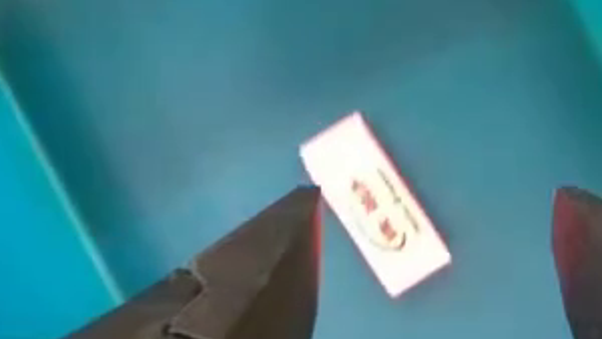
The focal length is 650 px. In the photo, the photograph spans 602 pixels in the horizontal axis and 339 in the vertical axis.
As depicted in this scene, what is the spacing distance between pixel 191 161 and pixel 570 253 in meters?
0.137

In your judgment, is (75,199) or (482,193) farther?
(75,199)

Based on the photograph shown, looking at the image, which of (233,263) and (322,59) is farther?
(322,59)

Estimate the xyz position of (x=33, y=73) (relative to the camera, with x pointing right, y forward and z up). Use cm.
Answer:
(-8.3, 21.4, 3.1)

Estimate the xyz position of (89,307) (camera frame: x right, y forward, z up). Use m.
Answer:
(-0.062, 0.210, -0.041)

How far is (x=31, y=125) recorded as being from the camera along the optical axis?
0.710 ft

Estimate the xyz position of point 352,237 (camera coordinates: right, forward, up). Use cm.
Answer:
(1.6, 20.3, -2.1)

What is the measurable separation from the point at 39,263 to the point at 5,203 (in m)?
0.020

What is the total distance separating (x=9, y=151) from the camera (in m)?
0.208

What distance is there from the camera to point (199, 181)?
0.209 metres

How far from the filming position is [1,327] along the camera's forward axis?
0.594 ft

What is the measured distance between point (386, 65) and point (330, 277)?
6.8 cm

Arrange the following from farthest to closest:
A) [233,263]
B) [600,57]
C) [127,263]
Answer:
1. [127,263]
2. [600,57]
3. [233,263]

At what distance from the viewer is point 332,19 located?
0.194 metres

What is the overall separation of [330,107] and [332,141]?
1.1 cm

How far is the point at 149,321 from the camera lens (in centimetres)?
6.7

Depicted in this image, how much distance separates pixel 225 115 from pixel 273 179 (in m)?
0.025

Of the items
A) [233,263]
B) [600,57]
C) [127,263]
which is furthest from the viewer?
[127,263]

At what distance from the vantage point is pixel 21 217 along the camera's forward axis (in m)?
0.202

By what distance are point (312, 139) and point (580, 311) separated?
0.390 ft

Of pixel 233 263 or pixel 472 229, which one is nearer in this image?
pixel 233 263

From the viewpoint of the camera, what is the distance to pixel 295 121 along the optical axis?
20.1 cm

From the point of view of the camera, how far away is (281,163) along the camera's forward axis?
204 mm
